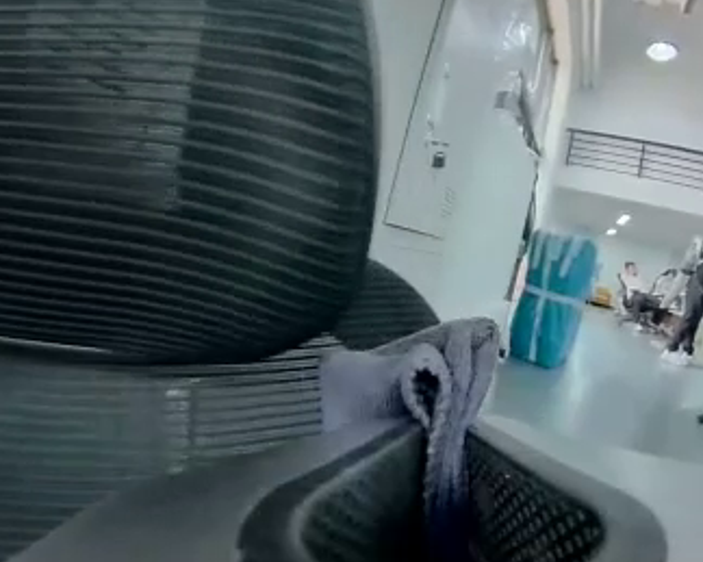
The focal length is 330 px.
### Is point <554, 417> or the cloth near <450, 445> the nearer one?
The cloth near <450, 445>.

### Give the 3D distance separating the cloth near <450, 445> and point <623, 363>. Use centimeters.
323 cm.

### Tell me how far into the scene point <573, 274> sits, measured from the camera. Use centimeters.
183 cm.

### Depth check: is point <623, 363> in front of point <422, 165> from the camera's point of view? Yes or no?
No.

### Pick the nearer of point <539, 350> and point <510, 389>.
Point <510, 389>.

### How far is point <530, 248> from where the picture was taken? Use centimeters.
205 cm.

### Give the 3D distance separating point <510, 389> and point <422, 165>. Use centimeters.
160 cm.

